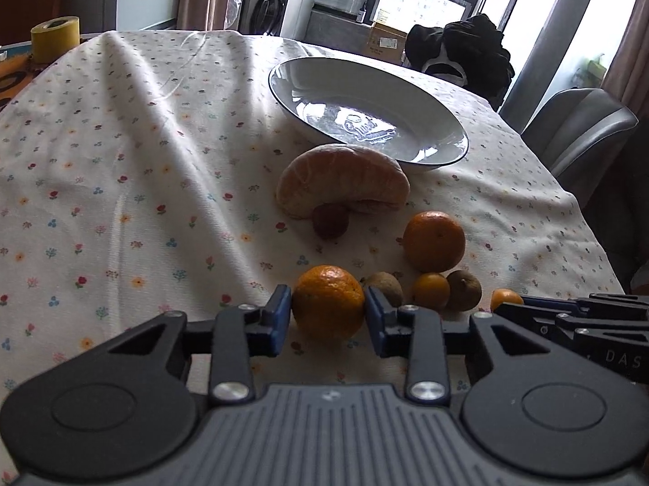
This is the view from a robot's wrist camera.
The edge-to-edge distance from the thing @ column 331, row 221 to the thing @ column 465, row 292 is 0.075 m.
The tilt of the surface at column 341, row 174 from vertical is 40°.
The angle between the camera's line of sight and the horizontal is 48°.
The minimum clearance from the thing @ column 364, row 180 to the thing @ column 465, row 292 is 0.059 m.
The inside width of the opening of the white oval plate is 0.198 m.
